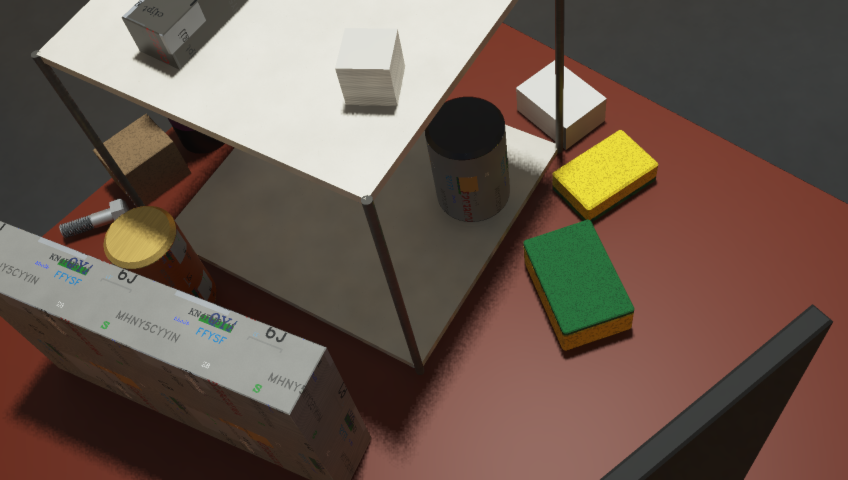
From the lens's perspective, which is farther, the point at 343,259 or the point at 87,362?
the point at 343,259

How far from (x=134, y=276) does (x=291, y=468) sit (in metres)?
0.218

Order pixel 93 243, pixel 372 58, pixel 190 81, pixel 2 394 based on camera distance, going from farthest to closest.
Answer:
pixel 93 243, pixel 2 394, pixel 190 81, pixel 372 58

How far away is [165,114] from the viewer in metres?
0.665

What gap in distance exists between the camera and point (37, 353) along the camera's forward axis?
0.888 metres

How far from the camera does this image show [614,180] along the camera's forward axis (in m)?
0.878

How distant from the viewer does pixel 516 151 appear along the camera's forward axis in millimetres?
936

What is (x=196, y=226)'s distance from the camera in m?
0.936

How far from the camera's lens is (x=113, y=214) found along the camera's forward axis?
940 mm

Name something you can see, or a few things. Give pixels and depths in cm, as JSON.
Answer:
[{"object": "block", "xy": [370, 66], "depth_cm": 60.6}]

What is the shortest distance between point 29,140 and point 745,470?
2057 millimetres

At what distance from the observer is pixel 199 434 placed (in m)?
0.821

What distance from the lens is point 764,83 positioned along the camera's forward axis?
1.938 m

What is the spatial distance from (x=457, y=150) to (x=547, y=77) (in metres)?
0.196

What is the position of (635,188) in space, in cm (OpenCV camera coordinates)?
(20.9, -5.1, 89.1)

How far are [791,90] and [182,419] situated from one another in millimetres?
1566

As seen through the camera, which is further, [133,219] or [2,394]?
[2,394]

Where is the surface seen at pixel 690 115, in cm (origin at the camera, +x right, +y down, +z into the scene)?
(56.7, -26.5, 191.7)
